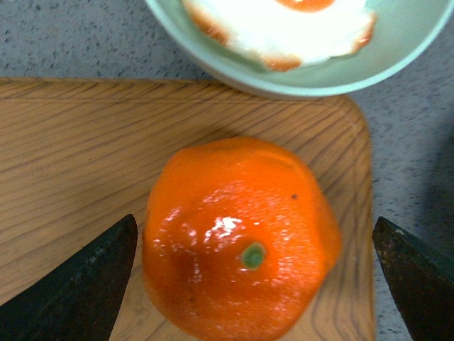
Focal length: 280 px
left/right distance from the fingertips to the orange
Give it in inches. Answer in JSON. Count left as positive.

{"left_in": 0.2}

